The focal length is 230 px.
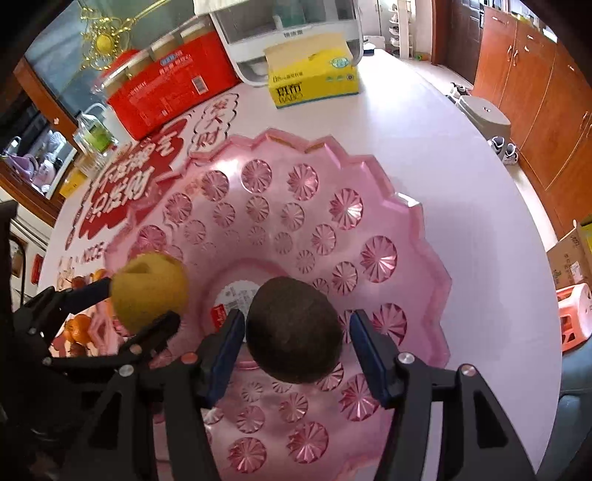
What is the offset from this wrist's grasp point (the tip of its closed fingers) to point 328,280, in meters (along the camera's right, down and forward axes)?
(0.022, -0.017, 0.035)

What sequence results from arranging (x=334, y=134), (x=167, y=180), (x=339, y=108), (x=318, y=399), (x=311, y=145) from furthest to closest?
1. (x=339, y=108)
2. (x=334, y=134)
3. (x=167, y=180)
4. (x=311, y=145)
5. (x=318, y=399)

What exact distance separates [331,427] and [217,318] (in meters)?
0.13

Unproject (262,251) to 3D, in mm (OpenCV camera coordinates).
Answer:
(-30, -3, 198)

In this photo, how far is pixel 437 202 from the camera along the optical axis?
18.6 cm

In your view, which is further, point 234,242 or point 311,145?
point 234,242

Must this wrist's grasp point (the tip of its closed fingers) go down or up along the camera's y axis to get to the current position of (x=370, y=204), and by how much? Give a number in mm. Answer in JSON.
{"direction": "up", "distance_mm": 69}

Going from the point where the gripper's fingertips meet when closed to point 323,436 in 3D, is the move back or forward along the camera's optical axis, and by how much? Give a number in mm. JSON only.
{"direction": "back", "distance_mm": 32}

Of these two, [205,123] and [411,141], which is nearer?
[411,141]

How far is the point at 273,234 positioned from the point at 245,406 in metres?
0.14

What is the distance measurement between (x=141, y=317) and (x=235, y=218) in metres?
0.12

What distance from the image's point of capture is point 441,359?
0.08 metres

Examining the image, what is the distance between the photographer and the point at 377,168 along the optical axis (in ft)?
0.42

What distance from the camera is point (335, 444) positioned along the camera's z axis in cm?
8.9

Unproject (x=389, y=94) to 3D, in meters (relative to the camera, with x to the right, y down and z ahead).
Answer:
(0.147, -0.254, 0.269)

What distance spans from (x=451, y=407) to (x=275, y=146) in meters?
0.20

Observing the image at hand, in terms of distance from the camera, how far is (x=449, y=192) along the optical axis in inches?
7.35

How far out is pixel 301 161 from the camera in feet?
0.55

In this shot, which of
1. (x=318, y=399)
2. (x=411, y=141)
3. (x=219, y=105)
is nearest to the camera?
(x=318, y=399)

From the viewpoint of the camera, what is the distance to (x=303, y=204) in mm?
176

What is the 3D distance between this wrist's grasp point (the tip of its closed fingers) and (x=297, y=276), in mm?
56

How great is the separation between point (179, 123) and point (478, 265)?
21.75 inches

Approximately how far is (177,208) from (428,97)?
15.55 inches

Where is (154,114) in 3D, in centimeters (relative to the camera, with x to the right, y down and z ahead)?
(-31.9, -31.4, 36.0)

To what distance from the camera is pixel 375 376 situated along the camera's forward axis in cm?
7.3

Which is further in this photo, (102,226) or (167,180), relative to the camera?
(102,226)

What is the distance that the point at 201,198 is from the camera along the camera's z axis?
19.6 cm
